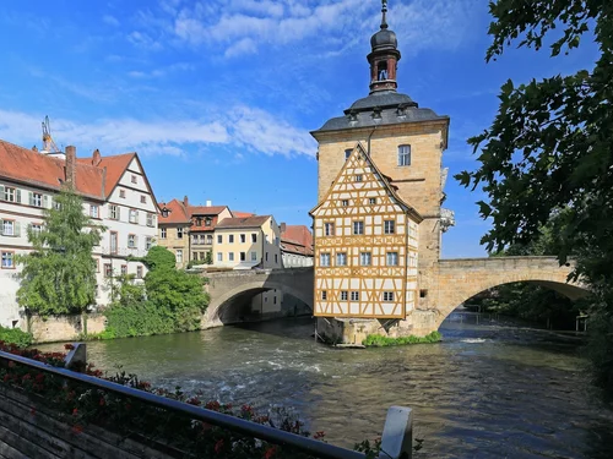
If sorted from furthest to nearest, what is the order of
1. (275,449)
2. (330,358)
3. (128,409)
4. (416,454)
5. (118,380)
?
(330,358) > (416,454) > (118,380) > (128,409) > (275,449)

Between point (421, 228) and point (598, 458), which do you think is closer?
point (598, 458)

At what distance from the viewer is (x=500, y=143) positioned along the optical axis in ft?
11.1

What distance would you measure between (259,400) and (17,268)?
17875 millimetres

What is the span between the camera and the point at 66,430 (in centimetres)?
426

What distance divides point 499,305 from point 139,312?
113 ft

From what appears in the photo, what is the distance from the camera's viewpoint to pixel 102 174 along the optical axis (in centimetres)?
3073

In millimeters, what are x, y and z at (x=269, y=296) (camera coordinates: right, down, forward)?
(-3628, 6557, 41262)

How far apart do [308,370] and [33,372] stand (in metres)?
13.5

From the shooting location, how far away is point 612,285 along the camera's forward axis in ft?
14.0

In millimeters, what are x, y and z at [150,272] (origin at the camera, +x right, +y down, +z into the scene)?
(-10936, 3003, 29722)

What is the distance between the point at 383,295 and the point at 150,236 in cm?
1934

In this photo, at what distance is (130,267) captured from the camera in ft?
98.5

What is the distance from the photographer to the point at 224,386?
14822 mm

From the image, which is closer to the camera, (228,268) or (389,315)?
(389,315)

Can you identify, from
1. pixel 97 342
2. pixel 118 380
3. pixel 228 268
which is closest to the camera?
pixel 118 380

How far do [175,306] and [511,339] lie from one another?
70.4 feet

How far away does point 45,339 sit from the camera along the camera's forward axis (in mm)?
23232

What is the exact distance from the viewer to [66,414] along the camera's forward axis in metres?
4.27

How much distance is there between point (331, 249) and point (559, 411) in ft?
44.4

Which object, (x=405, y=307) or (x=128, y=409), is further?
(x=405, y=307)

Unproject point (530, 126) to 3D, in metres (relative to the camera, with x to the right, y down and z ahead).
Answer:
(1.77, -0.82, 3.36)

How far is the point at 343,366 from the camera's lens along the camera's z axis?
708 inches
